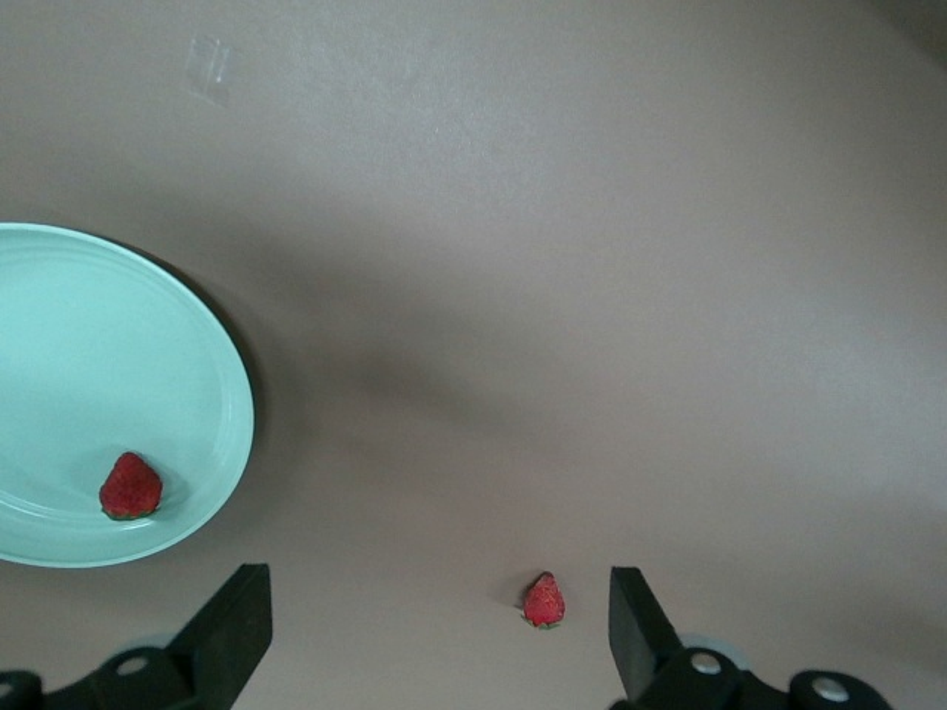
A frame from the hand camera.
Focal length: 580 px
Q1. How much lateral travel brings the tool tip in line with the red strawberry near (129,494) (millimeters)?
A1. 187 to the left

Q2. How far should I advance the hand so its fingertips are level with the red strawberry near (129,494) (millimeters)? Just the number.
A2. 155

Q3. Give the along-axis distance from the fingertip plane to the plate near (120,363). (Unit: millimeters) Just the number.
A3. 161

Q4. The plate — left of the gripper or not?
A4. Yes

